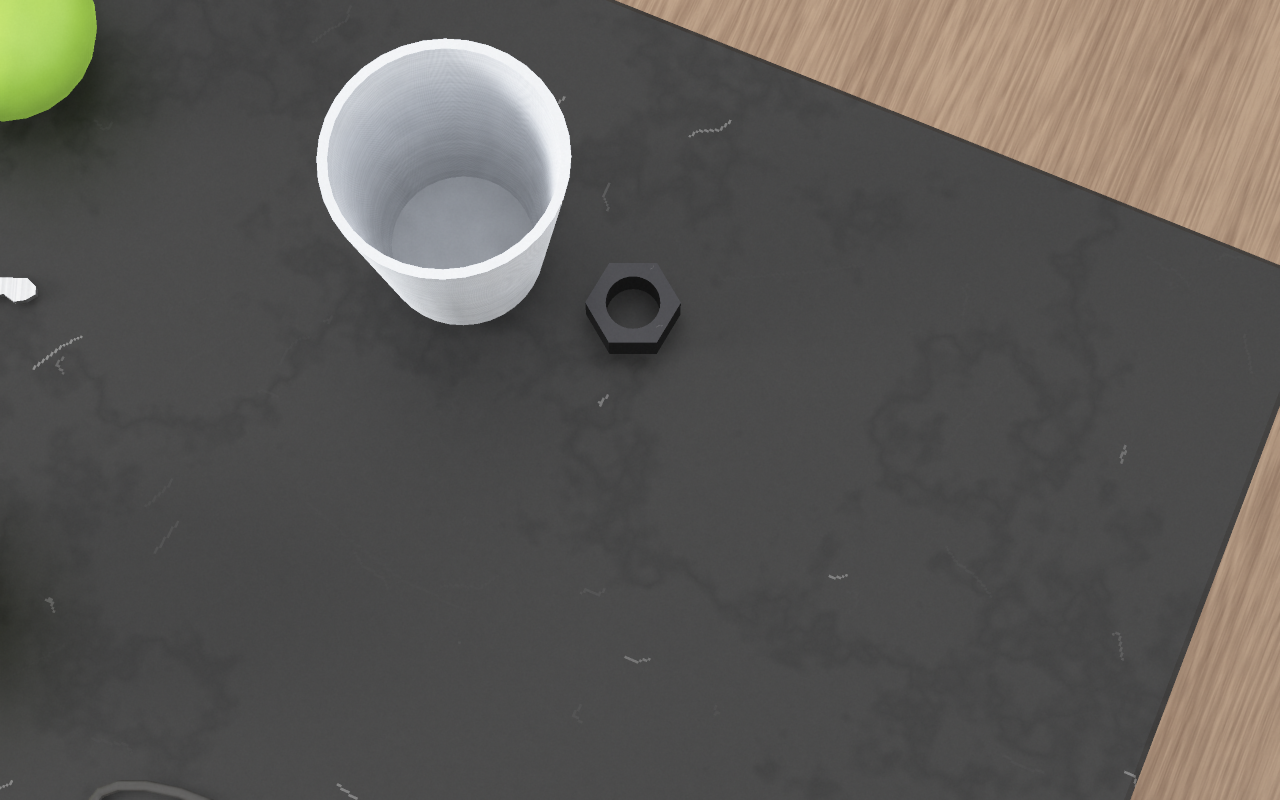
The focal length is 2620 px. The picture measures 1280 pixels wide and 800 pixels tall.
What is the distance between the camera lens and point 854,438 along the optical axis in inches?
31.94

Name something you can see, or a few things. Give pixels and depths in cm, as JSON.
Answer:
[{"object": "nut", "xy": [624, 281], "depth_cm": 81.4}]

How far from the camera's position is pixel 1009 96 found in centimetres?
164.0

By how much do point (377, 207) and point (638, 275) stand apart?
3.27 inches

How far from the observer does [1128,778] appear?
78.5 cm

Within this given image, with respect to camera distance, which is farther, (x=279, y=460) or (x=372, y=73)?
(x=279, y=460)

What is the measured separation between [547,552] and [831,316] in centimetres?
11.6

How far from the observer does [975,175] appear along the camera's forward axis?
83.3 cm

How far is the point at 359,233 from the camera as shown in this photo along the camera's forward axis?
764 mm

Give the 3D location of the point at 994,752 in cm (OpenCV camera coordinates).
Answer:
(10.7, 10.6, 78.7)

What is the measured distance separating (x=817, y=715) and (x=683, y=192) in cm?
17.1

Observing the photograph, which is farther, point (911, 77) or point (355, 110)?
point (911, 77)

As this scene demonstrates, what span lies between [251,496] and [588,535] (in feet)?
0.344

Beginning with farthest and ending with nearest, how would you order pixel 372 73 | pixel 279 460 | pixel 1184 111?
pixel 1184 111 > pixel 279 460 > pixel 372 73

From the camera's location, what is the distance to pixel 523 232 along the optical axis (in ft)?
2.704

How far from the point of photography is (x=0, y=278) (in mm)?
821

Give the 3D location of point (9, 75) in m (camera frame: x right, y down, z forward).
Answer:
(-0.192, -0.099, 0.795)

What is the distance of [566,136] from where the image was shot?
0.747 metres
